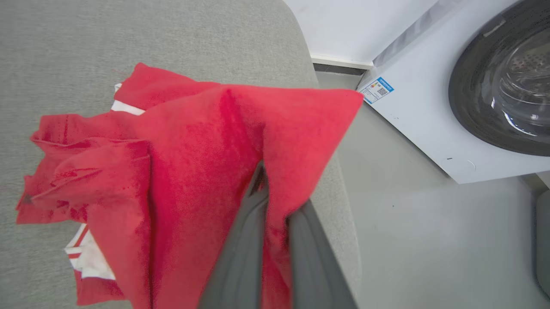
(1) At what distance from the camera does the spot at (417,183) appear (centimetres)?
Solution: 81.7
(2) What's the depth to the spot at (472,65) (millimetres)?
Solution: 533
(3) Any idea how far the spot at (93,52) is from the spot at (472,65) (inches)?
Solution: 31.0
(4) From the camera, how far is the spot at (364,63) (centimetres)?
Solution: 78.1
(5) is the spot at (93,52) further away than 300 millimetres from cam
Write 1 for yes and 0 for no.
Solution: 0
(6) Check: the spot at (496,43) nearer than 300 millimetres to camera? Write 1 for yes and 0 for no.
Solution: 0
